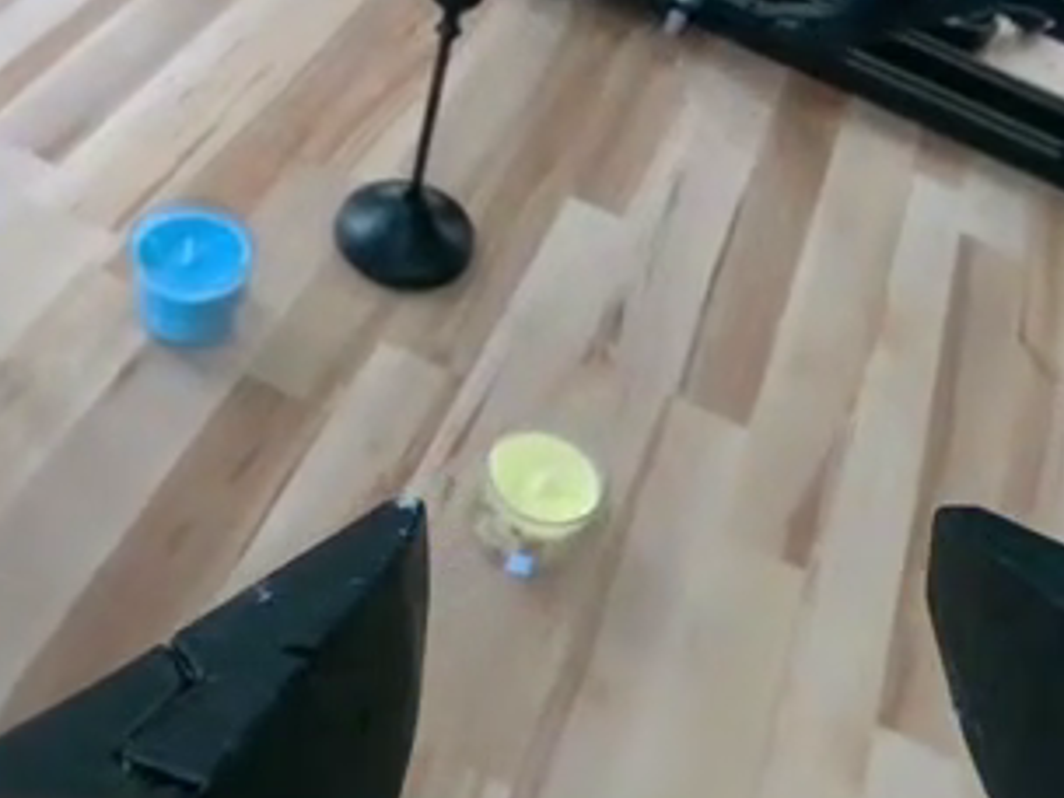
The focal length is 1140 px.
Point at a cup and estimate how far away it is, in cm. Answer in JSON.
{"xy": [190, 239], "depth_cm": 49.4}
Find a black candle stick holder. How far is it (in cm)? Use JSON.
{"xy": [400, 222], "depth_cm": 55.9}
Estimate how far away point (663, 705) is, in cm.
46.2
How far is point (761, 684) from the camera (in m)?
0.480
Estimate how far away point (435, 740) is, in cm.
42.8
